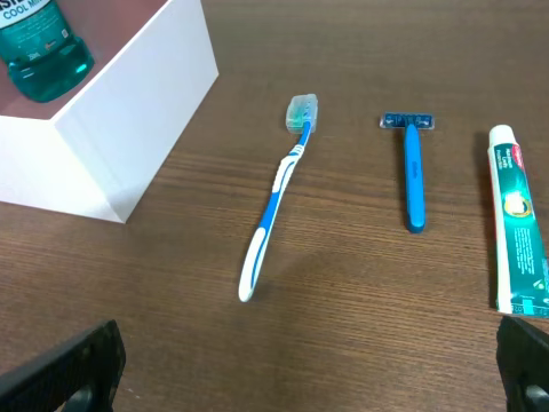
* **jaw alignment to the blue razor at pixel (412, 121):** right 9.1 centimetres / up 0.6 centimetres
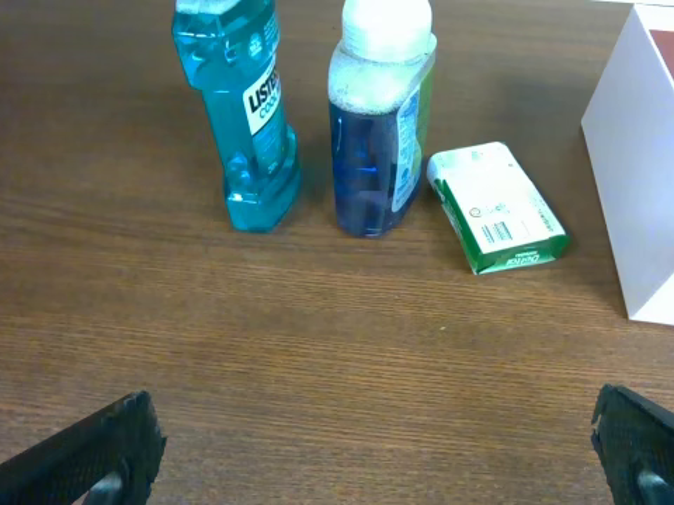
* **jaw alignment to the teal mouthwash bottle at pixel (223, 28):** left 6.6 centimetres / up 7.3 centimetres
